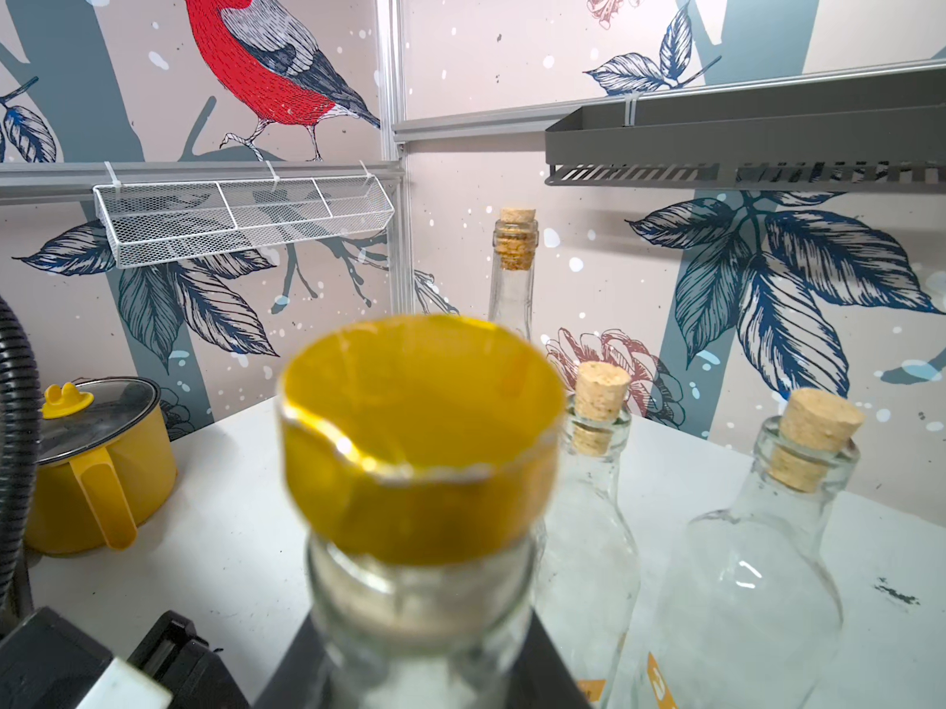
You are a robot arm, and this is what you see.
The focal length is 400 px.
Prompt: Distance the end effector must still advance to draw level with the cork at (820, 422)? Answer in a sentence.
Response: For the fingertips to be even with the cork at (820, 422), the arm must advance 6.2 cm.

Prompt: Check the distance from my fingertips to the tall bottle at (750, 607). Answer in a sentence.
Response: The straight-line distance between the gripper tips and the tall bottle at (750, 607) is 17.6 cm.

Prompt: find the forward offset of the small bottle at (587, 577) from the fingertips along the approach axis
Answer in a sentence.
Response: The along-axis distance from the fingertips to the small bottle at (587, 577) works out to 6.4 cm.

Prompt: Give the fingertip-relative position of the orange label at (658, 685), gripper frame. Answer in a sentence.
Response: My fingers reach the orange label at (658, 685) once I move 13.2 cm right, 16.9 cm down and 6.0 cm forward.

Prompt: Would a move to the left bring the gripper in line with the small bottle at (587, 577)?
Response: No.

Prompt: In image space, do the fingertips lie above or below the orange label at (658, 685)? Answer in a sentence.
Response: In the image, the fingertips are above the orange label at (658, 685).

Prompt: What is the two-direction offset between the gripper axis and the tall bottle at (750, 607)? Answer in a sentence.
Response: To center the tall bottle at (750, 607) on the tool axis, the gripper moves 14.5 cm right and 8.6 cm down.

